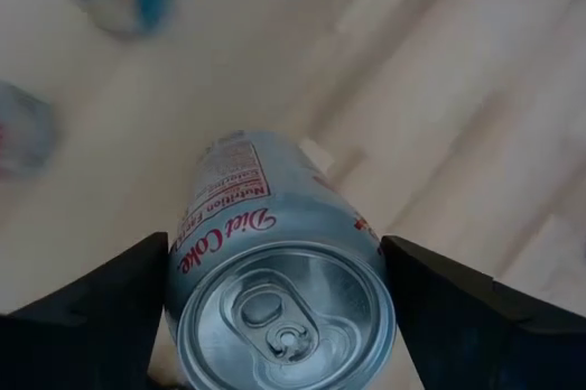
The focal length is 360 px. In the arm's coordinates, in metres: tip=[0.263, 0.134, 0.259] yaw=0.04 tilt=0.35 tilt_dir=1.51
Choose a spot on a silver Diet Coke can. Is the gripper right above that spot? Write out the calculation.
Silver Diet Coke can: at (282, 317)
Where the gripper would land: (284, 255)
Gap right in the picture ~ -0.003 m
Gap up in the picture ~ -0.013 m
Picture right, in the arm's axes = (cos(yaw), sin(yaw)) = (cos(0.04), sin(0.04)) = (0.999, 0.040)
Picture up, in the arm's axes = (-sin(yaw), cos(yaw)) = (-0.040, 0.999)
Move = gap right * picture right + gap up * picture up = -0.003 * (0.999, 0.040) + (-0.013) * (-0.040, 0.999) = (-0.002, -0.013) m
New position = tip + move = (0.263, 0.134) + (-0.002, -0.013) = (0.261, 0.121) m
Length of the move = sqrt((-0.002)**2 + (-0.013)**2) = 0.013 m
Lined up (within 0.02 m)? 0.013 < 0.02, so yes
